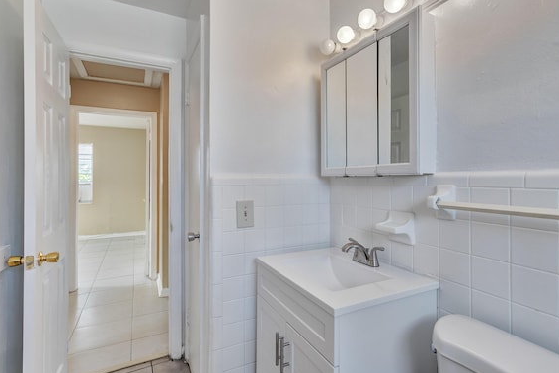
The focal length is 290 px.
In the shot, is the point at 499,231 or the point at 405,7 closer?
the point at 499,231

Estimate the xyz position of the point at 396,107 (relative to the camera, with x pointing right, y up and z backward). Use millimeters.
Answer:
(474, 322, -1166)

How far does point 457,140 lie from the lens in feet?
3.29

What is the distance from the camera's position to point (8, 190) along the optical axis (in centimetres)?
123

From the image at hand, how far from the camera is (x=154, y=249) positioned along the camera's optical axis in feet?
11.5

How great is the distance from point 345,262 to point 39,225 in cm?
126

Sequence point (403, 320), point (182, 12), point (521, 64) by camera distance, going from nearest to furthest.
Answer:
point (521, 64) < point (403, 320) < point (182, 12)

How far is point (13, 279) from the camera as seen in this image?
129cm

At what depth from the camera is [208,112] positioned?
1.42m

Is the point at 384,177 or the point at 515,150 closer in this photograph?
the point at 515,150

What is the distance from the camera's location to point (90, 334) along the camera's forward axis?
233 cm

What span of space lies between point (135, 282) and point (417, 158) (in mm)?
3404

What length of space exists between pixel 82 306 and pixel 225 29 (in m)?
2.79

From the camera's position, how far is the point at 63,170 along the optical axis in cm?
167

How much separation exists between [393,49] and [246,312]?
1.37 metres

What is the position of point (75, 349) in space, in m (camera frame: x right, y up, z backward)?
(-1.42, -1.14, -2.12)

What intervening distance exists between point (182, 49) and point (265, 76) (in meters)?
0.87

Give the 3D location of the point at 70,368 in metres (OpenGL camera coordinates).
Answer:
(-1.32, -1.15, -1.93)

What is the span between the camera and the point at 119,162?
591 centimetres

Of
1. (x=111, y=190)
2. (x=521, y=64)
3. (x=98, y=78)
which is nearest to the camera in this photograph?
(x=521, y=64)

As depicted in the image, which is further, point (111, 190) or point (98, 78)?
point (111, 190)

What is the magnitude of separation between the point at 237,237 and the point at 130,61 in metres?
1.35

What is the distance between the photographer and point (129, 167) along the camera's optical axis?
599cm
